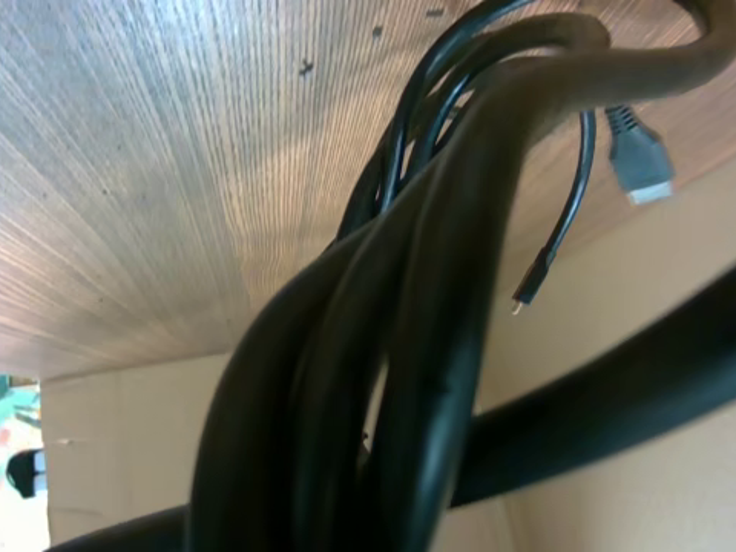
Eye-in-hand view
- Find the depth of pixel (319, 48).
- Approximately 19.0 centimetres.
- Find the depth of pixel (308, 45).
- Approximately 18.7 centimetres.
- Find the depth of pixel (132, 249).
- Approximately 33.8 centimetres.
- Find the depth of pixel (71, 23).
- Approximately 15.2 centimetres.
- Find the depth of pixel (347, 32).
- Approximately 18.5 centimetres.
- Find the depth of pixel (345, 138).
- Approximately 25.8 centimetres.
